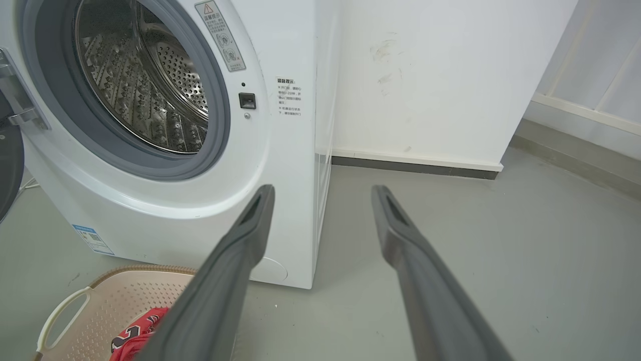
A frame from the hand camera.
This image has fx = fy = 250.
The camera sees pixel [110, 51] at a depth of 54.1 cm.
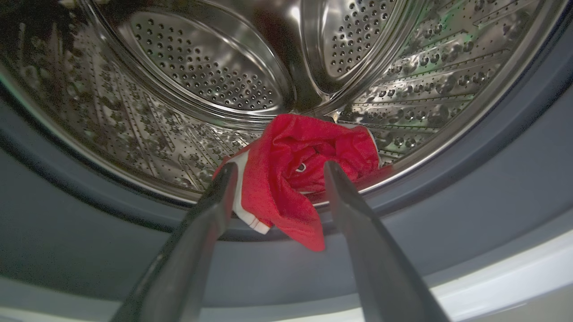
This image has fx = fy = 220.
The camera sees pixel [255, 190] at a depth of 19.2 cm.
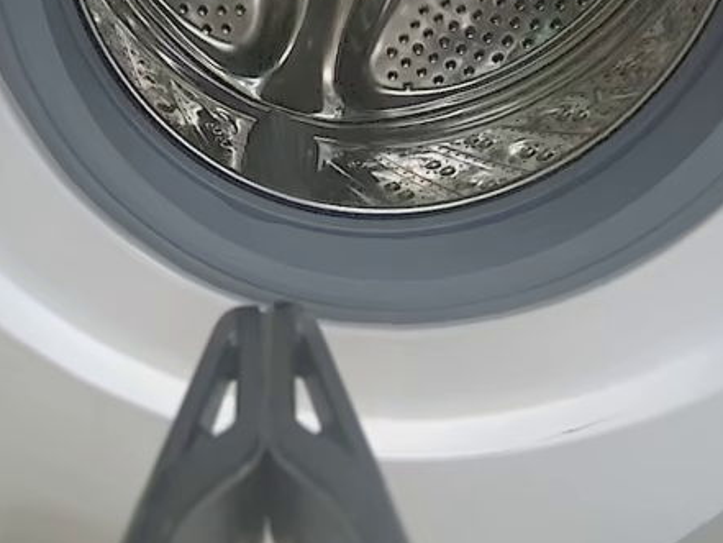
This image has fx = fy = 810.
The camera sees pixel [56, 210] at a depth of 37.9 cm.
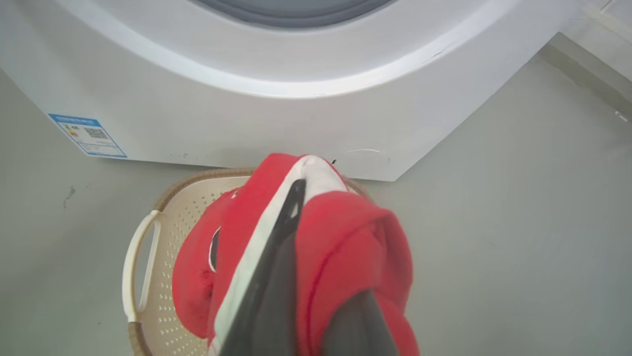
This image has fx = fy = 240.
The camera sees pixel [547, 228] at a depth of 60.9 cm.
